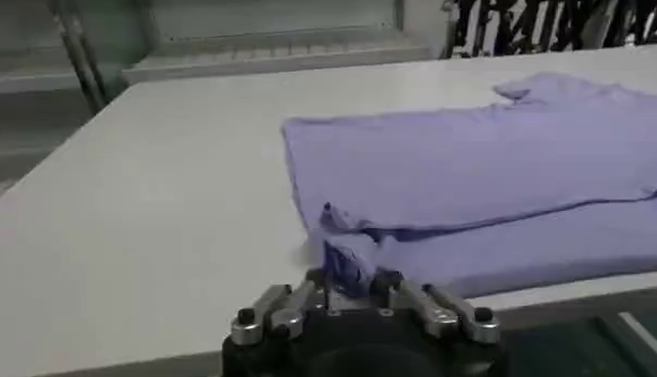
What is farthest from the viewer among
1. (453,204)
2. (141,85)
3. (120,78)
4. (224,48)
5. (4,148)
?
(4,148)

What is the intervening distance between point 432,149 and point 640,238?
199mm

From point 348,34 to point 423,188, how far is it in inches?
43.21

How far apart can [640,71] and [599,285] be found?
1.969 feet

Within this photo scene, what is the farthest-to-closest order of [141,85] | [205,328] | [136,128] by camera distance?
[141,85] > [136,128] > [205,328]

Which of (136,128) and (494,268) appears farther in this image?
(136,128)

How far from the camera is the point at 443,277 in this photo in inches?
9.22

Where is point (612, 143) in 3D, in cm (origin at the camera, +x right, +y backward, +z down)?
(32.2, -40.0, -5.0)

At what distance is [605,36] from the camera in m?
1.359

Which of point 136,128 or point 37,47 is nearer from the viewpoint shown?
point 136,128

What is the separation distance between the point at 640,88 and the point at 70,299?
77.0 centimetres

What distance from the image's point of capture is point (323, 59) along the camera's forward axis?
1076 millimetres

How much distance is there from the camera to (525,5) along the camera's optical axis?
1.172m

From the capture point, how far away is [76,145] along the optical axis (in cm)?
45.8

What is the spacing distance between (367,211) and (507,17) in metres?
1.094

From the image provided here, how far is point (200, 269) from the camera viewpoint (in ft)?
0.879

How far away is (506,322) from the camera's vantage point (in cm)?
23.4

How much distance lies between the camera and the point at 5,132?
1379mm

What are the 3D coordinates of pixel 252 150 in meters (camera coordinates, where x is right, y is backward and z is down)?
(-0.090, -0.429, -0.045)

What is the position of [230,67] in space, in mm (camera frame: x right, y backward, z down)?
(-289, -1055, -354)

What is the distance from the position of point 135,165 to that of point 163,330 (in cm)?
24.7

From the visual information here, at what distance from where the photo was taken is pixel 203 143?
44.9cm
